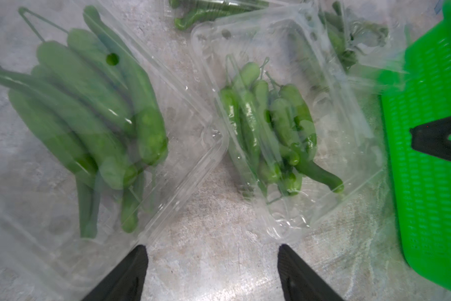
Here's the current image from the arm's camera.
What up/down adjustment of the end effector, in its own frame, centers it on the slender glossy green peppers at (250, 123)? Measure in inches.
Up 1.6in.
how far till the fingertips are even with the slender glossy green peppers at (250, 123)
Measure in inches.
3.7in.
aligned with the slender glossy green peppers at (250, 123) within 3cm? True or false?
False.
